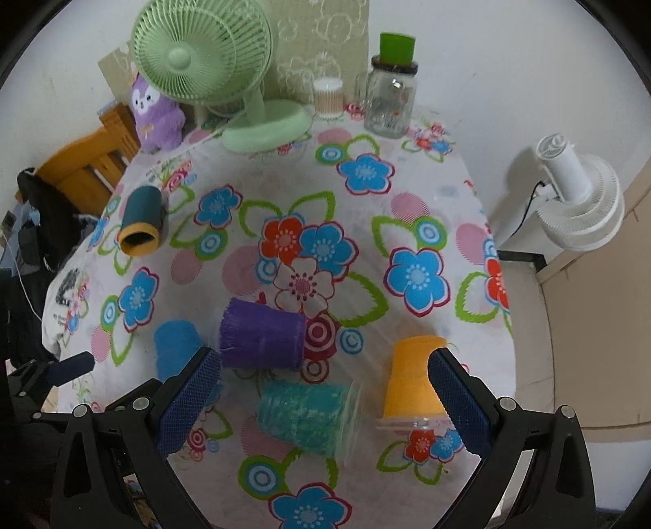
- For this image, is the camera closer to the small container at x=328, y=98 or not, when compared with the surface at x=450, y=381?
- No
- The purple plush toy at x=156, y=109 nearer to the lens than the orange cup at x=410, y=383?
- No
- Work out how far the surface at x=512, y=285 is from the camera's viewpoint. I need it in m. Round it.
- 1.01 meters
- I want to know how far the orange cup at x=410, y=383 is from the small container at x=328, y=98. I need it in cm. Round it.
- 45 centimeters
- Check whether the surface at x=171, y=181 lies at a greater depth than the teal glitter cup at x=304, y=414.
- Yes
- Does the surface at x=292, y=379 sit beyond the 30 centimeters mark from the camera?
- No
